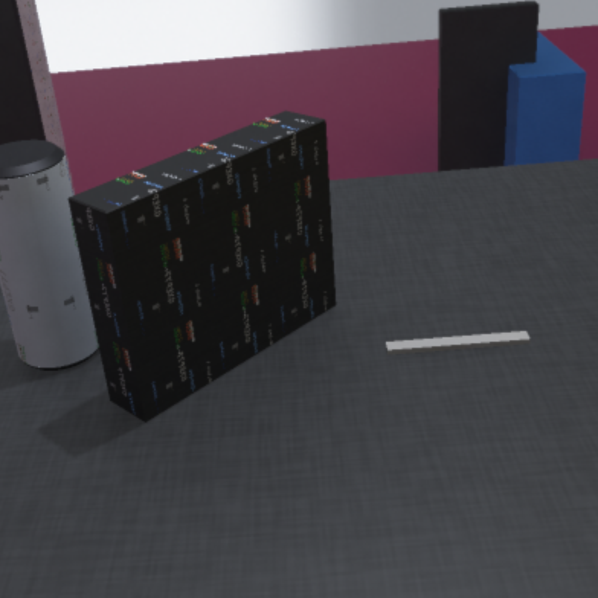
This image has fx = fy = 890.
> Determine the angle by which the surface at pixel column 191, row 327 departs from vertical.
Around 0 deg
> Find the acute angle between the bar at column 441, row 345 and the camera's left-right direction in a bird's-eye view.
Around 2 deg
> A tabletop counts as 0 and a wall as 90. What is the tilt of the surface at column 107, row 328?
Around 90 deg
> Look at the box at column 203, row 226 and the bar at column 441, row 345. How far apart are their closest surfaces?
Around 0.06 meters
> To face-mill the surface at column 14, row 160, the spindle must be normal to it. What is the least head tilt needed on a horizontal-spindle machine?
Around 88 deg
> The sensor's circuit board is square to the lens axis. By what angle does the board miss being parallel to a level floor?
Around 61 deg
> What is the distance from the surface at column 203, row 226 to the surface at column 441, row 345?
Around 0.16 meters
